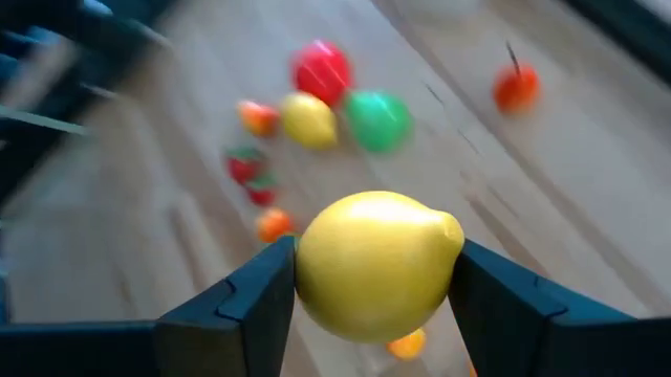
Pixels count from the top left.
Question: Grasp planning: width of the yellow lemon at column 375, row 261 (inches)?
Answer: Approximately 1.6 inches.

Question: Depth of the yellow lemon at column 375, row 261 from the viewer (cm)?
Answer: The yellow lemon at column 375, row 261 sits about 8.1 centimeters away.

